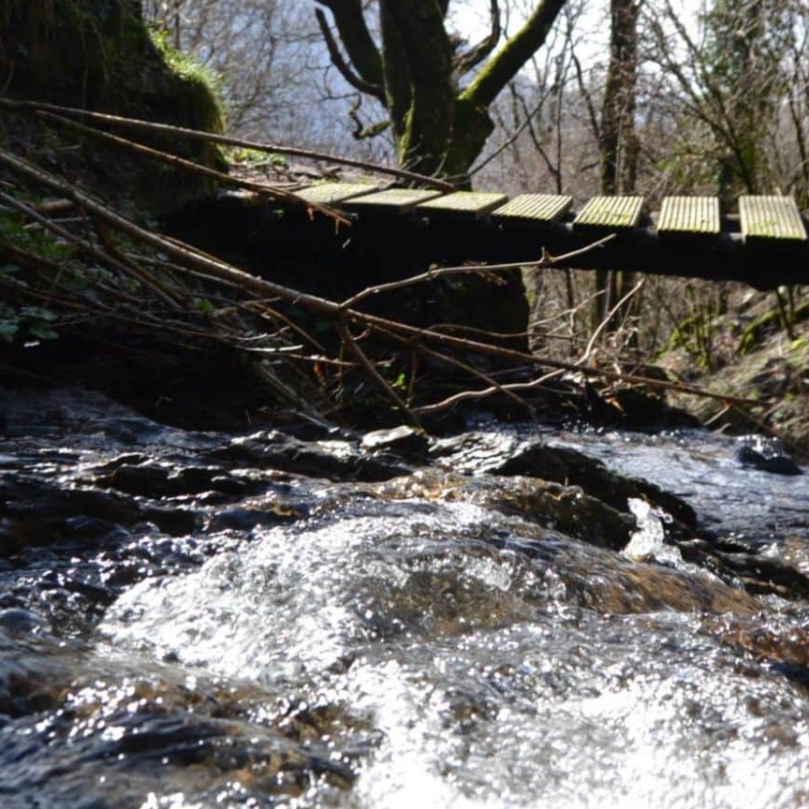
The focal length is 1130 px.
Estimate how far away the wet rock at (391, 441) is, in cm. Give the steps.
Opposite edges: (361, 438), (430, 448)
Real size ≈ 23.7 cm
Apparent size = √((430 - 361)² + (448 - 438)²) = 70 px
Depth = focal length × real size / apparent size = 1130 × 23.7 / 70 = 382.6 cm
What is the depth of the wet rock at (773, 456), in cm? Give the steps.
Opposite edges: (736, 456), (801, 468)
Real size ≈ 34.6 cm
Apparent size = √((801 - 736)² + (468 - 456)²) = 66 px
Depth = focal length × real size / apparent size = 1130 × 34.6 / 66 = 592.4 cm
